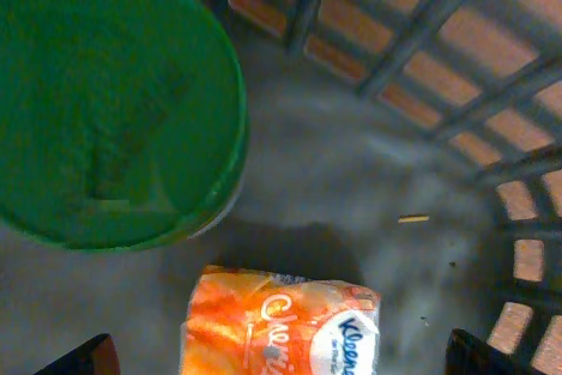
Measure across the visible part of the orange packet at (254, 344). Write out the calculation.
Actual size ≈ 7.3 cm
Edges: (182, 335), (375, 359)
Size in the image = sqrt((375 - 182)^2 + (359 - 335)^2) = 194 px
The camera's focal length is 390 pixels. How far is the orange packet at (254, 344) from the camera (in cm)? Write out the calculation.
Distance from the camera = focal length * actual size / size in the image = 390 * 7.3 / 194 = 14.7 cm
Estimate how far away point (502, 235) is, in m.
0.17
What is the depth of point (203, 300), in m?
0.15
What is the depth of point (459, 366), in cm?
8.7
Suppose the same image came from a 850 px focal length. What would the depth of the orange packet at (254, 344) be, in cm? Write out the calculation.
Distance from the camera = focal length * actual size / size in the image = 850 * 7.3 / 194 = 32.0 cm
